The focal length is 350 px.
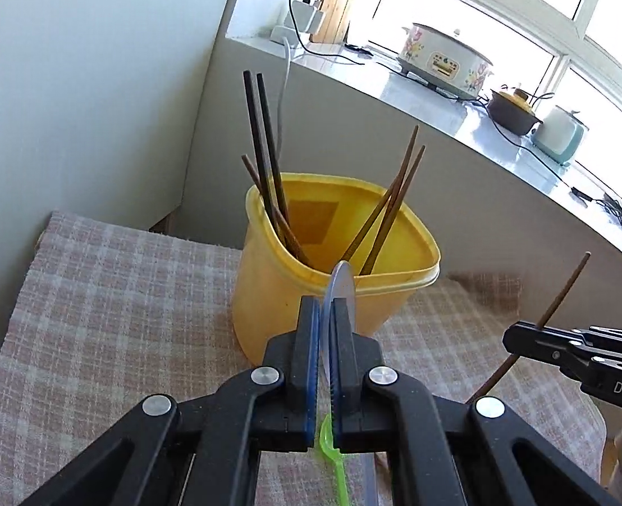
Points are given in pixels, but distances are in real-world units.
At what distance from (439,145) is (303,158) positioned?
190 mm

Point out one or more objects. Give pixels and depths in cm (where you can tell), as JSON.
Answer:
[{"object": "pink checked cloth", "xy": [112, 292], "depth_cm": 28.2}, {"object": "clear plastic spoon", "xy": [341, 284]}]

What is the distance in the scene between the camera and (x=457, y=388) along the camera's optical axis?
340 millimetres

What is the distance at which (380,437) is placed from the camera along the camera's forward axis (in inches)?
2.67

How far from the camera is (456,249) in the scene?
0.48 metres

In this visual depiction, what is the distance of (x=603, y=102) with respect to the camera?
812mm

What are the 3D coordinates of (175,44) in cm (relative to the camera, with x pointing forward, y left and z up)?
(35.1, 17.2, 25.5)

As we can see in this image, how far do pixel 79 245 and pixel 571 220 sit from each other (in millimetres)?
622

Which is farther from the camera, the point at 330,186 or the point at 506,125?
the point at 506,125

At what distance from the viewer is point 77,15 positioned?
0.20m

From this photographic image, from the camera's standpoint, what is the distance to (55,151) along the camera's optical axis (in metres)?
0.27

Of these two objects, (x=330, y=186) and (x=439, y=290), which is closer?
(x=330, y=186)

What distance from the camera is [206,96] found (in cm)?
47.7

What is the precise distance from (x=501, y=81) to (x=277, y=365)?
1.23 metres

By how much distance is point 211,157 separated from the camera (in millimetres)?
536

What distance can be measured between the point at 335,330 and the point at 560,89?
4.164ft

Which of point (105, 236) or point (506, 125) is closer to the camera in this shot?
point (105, 236)

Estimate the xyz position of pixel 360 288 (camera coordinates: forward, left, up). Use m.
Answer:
(0.207, -0.029, -0.022)
